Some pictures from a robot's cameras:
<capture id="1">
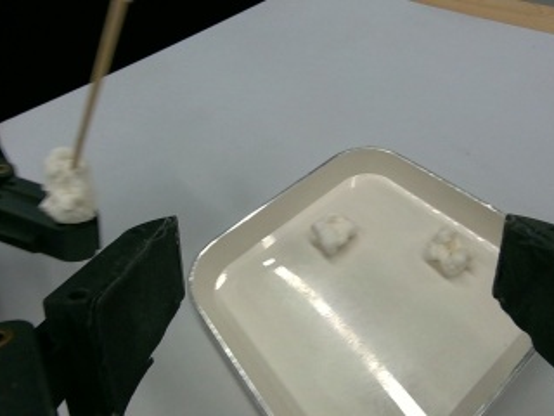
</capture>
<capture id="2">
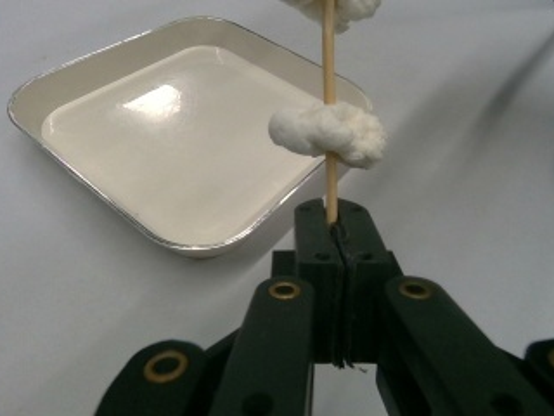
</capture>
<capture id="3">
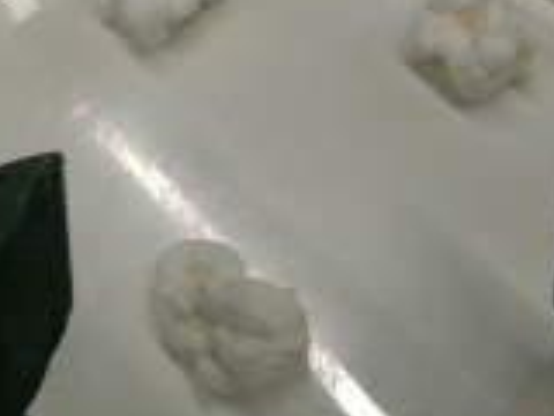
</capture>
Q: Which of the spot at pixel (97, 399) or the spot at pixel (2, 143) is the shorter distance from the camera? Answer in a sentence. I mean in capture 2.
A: Between the spot at pixel (97, 399) and the spot at pixel (2, 143), the lens is nearest to the spot at pixel (97, 399).
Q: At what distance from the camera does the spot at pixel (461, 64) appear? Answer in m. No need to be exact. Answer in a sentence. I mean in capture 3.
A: Relative to the camera, the spot at pixel (461, 64) sits at a depth of 0.14 m.
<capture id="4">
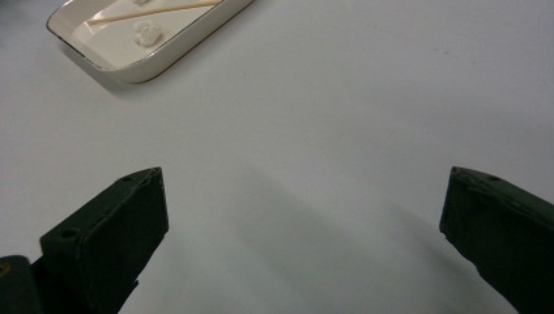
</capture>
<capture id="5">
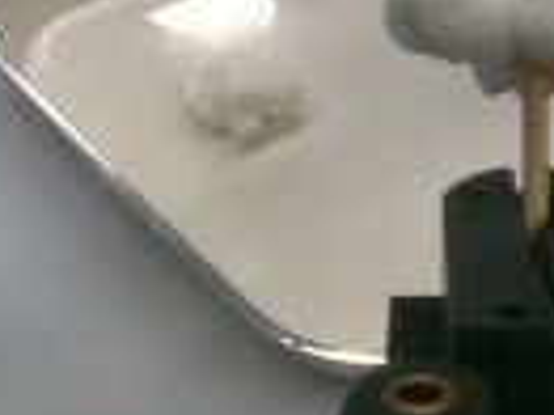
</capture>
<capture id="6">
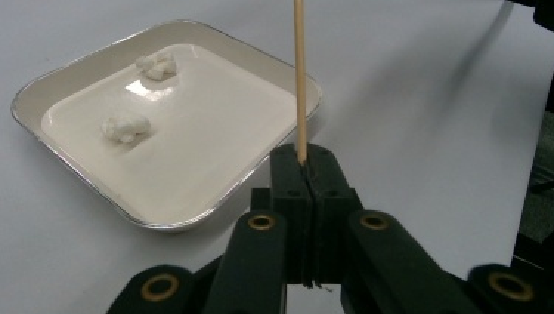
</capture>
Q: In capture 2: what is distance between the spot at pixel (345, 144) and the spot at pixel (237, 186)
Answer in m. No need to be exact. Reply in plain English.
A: Straight-line distance, the spot at pixel (345, 144) to the spot at pixel (237, 186): 0.10 m.
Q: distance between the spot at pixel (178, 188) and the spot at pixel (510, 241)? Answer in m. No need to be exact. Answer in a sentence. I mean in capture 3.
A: Between the spot at pixel (178, 188) and the spot at pixel (510, 241), the distance is 0.06 m.
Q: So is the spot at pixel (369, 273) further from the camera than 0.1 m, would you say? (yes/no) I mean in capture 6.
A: No
